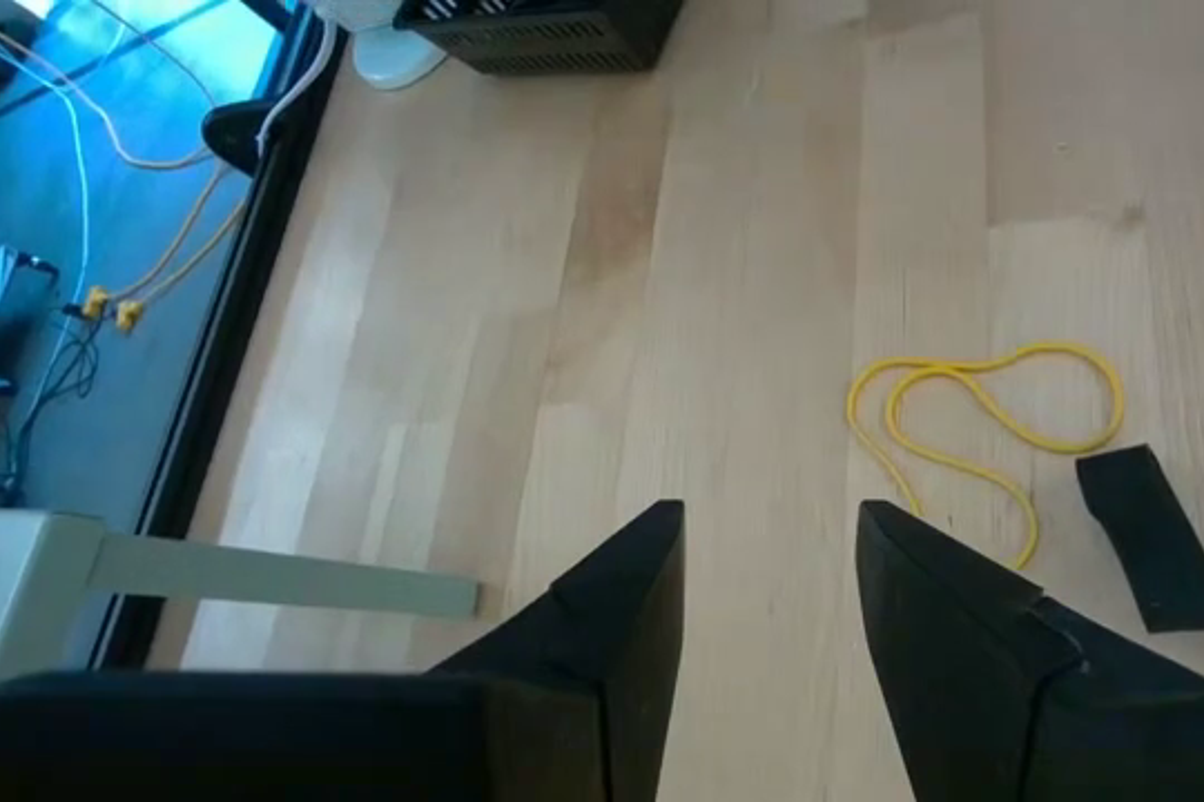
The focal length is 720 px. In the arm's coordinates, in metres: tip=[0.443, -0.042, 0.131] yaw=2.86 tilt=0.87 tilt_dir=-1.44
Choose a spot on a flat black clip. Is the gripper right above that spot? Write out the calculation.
Flat black clip: at (1153, 535)
Spot straight below the gripper: (925, 637)
Offset right in the picture ≈ 0.064 m
Offset up in the picture ≈ 0.019 m
Picture right, in the arm's axes = (cos(yaw), sin(yaw)) = (cos(2.86), sin(2.86)) = (-0.961, 0.278)
Picture up, in the arm's axes = (-sin(yaw), cos(yaw)) = (-0.278, -0.961)
Move = offset right * picture right + offset up * picture up = 0.064 * (-0.961, 0.278) + 0.019 * (-0.278, -0.961) = (-0.067, 0.000) m
Goal = tip + move = (0.443, -0.042) + (-0.067, 0.000) = (0.376, -0.042) m
Length of the move = sqrt((-0.067)^2 + 0.000^2) = 0.067 m
Lined up (within 0.02 m)? 0.067 >= 0.02, so no
